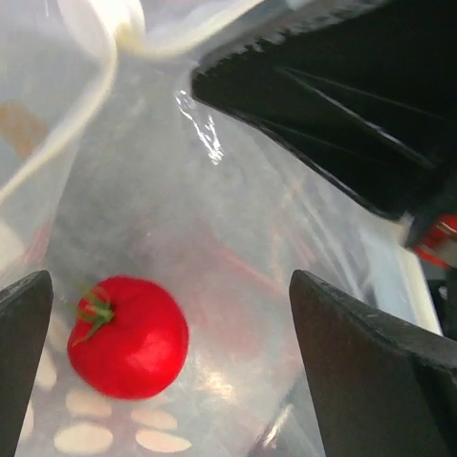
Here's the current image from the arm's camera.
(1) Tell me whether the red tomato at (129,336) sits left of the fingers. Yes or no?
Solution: Yes.
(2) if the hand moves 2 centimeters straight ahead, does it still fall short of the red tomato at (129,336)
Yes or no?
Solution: Yes.
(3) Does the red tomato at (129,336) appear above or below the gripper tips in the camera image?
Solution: Below.
